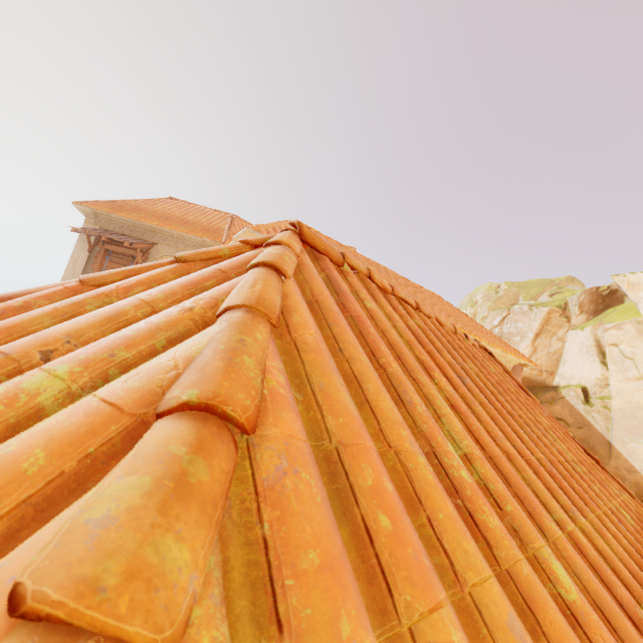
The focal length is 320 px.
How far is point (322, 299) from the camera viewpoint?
152 cm

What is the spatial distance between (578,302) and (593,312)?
85 cm

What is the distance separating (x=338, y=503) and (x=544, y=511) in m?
1.18

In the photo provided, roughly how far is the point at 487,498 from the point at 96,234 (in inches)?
565

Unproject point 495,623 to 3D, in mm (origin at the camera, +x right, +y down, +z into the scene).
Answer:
(393, 680, 724)

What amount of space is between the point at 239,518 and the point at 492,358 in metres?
4.13

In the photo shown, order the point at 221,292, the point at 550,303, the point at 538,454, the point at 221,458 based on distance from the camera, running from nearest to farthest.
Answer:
the point at 221,458 < the point at 221,292 < the point at 538,454 < the point at 550,303

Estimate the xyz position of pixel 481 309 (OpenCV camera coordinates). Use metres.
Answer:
(20.59, -1.48, 41.31)

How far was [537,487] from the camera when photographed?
5.17 ft

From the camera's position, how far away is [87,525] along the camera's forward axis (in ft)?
1.28

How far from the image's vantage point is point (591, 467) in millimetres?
2994

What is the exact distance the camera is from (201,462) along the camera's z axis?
0.52 m

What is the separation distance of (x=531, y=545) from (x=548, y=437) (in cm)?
194

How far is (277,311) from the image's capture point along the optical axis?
1.09 m

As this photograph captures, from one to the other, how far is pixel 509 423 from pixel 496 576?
1.49 m

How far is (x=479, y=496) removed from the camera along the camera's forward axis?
1093 mm

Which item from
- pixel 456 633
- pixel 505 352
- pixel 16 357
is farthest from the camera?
pixel 505 352

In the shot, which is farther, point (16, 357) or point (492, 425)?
point (492, 425)

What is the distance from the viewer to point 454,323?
10.1m

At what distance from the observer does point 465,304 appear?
153 ft

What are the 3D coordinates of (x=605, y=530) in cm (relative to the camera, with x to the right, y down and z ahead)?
(156, 115, 176)

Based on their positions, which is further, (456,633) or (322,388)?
(322,388)

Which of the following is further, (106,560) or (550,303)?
(550,303)
